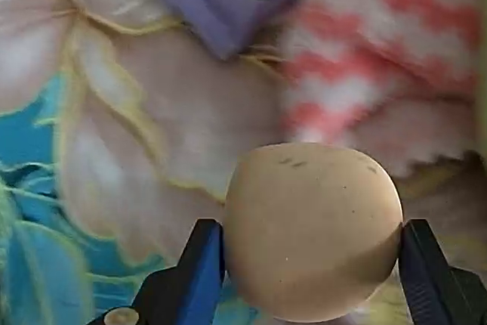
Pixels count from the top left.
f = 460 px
Suppose I mirror this picture across its vertical axis. Would the pink-and-white striped fluffy towel at column 386, row 32 then appear on the right or left?
(A) right
(B) left
Answer: (B) left
Right or left: which direction should I push the pink-and-white striped fluffy towel at column 386, row 32 to close its gap with the photo's centre line?
(A) left
(B) right
Answer: (A) left
